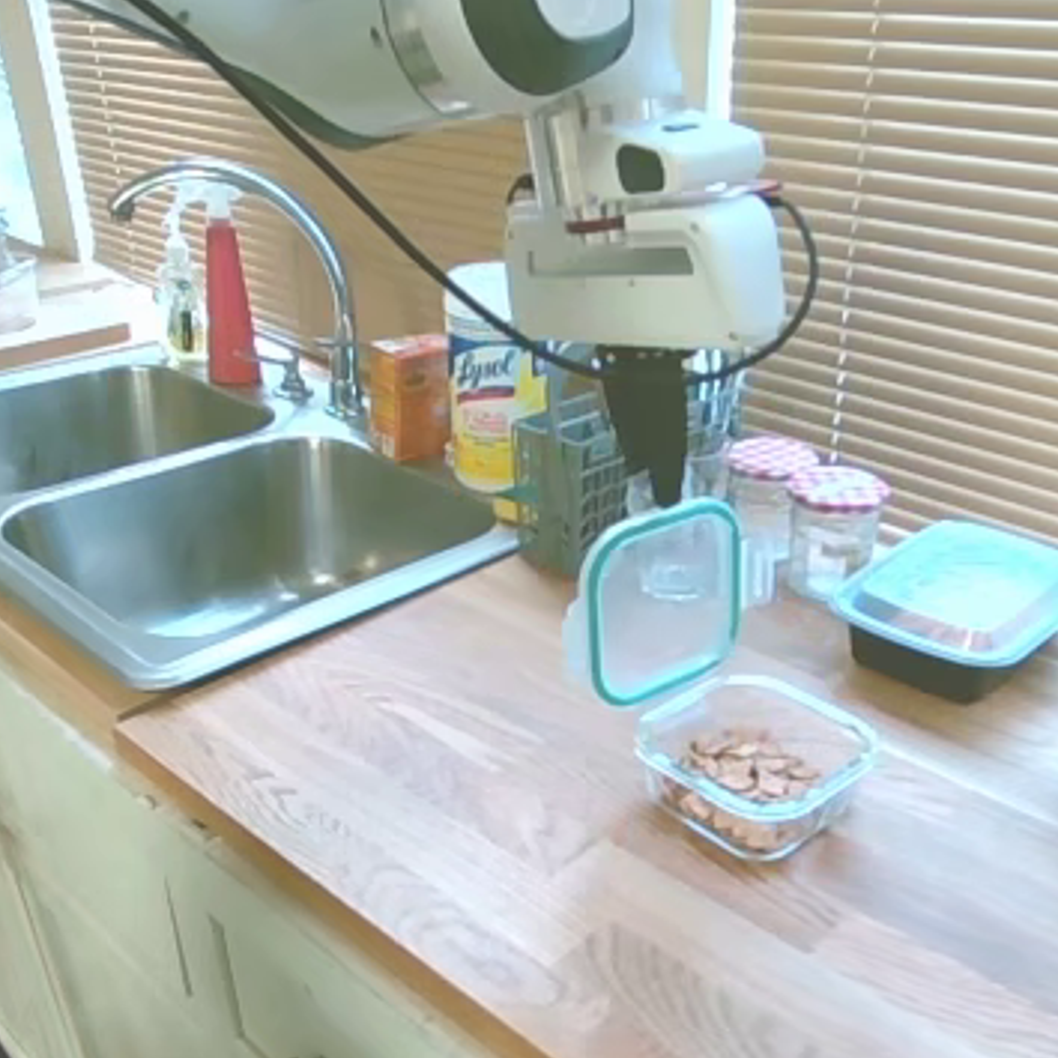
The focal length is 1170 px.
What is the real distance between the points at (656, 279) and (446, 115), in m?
0.133
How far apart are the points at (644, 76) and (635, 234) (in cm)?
7.4
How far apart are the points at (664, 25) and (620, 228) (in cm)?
9.8
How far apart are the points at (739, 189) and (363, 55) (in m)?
0.187
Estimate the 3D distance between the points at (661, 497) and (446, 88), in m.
0.258
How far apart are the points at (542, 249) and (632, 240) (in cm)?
8.2
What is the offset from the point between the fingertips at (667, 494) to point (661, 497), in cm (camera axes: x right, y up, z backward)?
-0.4, -0.3, 1.3
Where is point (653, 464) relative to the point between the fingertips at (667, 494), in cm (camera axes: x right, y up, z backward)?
-1.0, 1.5, 1.9
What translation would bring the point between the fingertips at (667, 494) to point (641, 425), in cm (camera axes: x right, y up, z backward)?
-1.7, 3.7, 2.4
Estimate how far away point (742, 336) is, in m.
0.582
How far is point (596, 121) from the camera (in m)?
0.578
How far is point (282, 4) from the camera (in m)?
0.535
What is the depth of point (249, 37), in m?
0.528
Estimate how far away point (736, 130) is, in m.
0.573
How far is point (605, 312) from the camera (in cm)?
65.3
